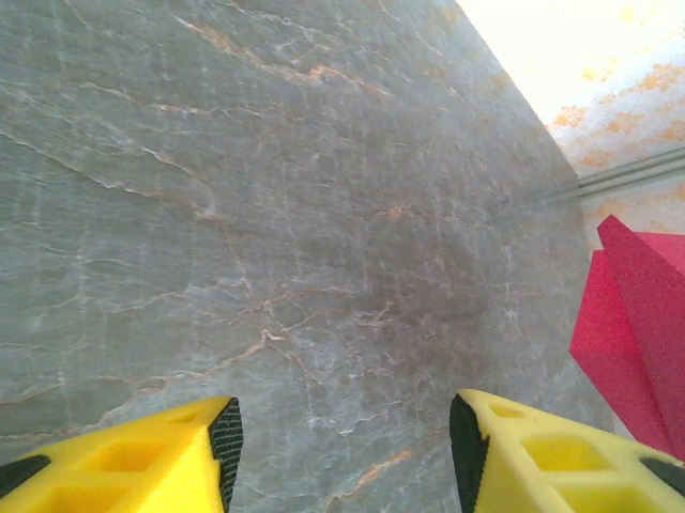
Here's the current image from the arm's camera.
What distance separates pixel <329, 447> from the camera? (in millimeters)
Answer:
227 millimeters
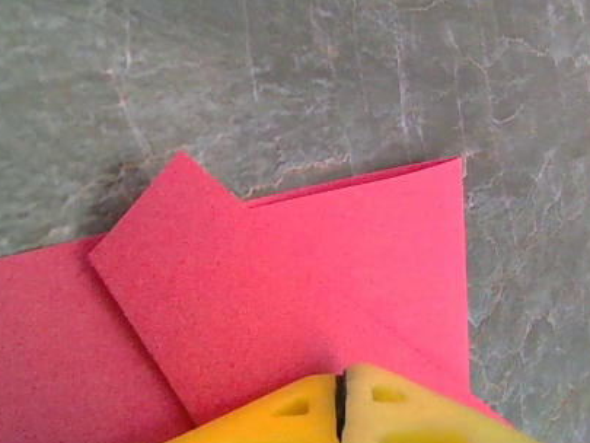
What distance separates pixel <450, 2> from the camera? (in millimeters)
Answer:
120 millimeters
